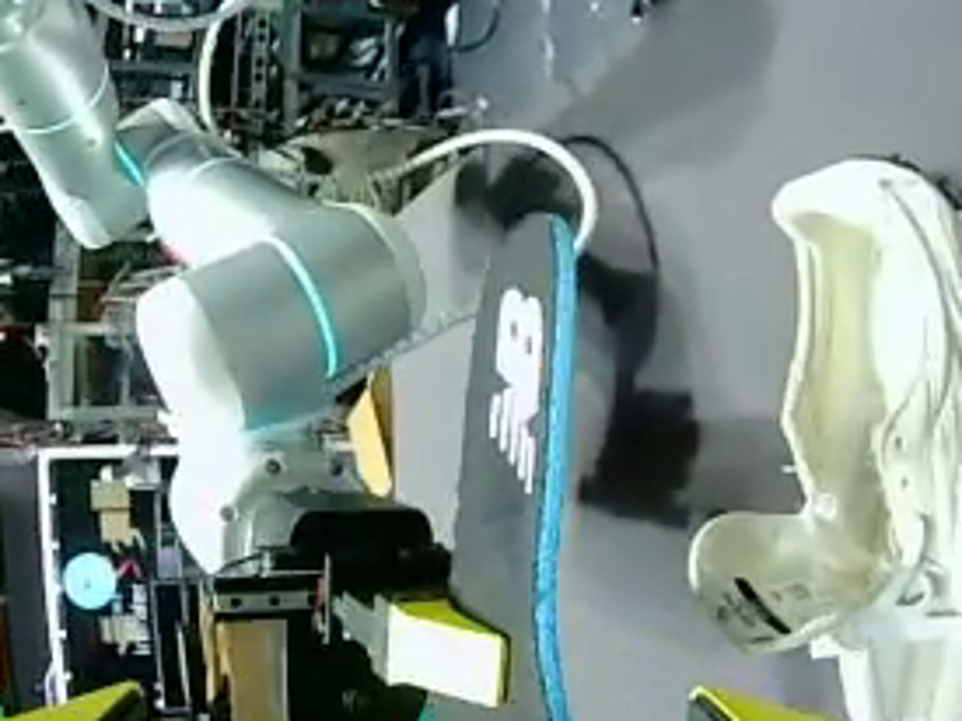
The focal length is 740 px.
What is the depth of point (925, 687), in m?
0.27
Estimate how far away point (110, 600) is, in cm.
561.4
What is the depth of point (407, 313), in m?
0.46
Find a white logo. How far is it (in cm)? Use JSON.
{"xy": [519, 351], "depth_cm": 20.6}
